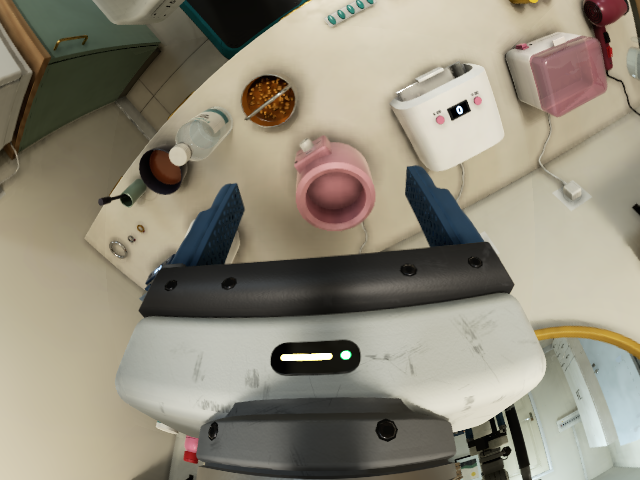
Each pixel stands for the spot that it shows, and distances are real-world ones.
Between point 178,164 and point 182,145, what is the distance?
0.097 feet

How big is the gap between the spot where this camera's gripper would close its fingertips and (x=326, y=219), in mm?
380

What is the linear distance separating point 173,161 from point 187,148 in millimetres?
30

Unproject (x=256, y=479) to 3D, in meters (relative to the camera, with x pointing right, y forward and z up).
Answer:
(-0.010, 0.031, -0.038)

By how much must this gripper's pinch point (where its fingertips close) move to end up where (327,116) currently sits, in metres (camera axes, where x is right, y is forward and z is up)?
(0.014, 0.346, 0.214)

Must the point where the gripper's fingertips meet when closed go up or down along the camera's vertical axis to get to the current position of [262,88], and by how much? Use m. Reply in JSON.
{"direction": "up", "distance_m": 0.243}

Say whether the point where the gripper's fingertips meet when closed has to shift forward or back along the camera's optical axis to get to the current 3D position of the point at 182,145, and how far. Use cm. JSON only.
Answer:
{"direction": "forward", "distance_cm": 19.4}

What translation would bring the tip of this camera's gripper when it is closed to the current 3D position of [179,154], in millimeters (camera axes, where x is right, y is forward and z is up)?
(-209, 194, 95)

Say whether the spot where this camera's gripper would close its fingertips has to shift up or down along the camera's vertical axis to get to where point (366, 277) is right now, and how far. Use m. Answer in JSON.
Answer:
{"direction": "down", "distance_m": 0.042}

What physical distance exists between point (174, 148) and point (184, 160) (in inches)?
0.96

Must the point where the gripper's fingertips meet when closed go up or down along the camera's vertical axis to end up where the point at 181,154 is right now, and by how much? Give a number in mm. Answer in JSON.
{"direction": "up", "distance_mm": 95}

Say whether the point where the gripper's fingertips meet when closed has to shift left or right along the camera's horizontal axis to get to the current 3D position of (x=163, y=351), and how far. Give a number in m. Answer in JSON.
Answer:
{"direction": "left", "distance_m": 0.041}

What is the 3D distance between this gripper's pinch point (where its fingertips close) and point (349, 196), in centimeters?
40.5

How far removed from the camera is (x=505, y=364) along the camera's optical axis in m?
0.045

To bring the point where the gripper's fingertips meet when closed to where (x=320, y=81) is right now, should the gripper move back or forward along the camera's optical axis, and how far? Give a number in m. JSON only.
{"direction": "forward", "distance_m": 0.300}

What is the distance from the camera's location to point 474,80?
0.364 meters

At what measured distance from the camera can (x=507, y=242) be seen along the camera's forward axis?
1.652 feet

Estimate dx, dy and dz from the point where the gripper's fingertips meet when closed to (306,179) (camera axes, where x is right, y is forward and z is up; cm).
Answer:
(-2.5, 30.6, 7.4)

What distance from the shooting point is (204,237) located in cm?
11.7

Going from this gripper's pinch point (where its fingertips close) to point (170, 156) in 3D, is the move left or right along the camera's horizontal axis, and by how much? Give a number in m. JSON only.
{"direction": "left", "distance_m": 0.226}
